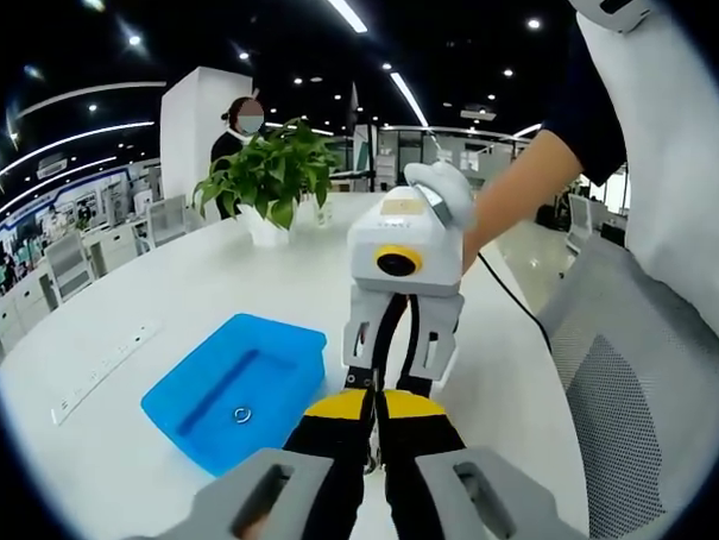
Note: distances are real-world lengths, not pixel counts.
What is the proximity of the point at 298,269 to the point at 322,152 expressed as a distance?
0.317 m

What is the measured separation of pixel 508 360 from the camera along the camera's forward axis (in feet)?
0.811

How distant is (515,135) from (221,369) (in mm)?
6718

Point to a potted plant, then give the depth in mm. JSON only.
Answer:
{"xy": [267, 180], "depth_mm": 532}

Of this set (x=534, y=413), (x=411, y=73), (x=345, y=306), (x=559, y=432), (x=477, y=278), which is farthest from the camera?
(x=411, y=73)

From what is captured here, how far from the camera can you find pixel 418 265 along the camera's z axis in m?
0.142

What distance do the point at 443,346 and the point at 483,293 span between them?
0.292 meters

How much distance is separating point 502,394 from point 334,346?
202mm

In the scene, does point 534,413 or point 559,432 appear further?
point 534,413

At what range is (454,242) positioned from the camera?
0.148 metres

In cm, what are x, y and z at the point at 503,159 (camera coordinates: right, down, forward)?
(333.8, -262.5, 479.5)

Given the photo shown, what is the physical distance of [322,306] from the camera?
1.250 ft

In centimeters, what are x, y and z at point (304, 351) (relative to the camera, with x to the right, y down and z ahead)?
(-5.8, 8.5, 24.9)

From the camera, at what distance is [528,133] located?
14.698ft

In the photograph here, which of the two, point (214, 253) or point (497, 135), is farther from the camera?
point (497, 135)

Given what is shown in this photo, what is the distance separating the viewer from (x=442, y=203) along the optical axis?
0.140m

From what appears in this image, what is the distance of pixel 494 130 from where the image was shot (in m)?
4.654

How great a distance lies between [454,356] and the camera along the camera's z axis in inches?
5.99
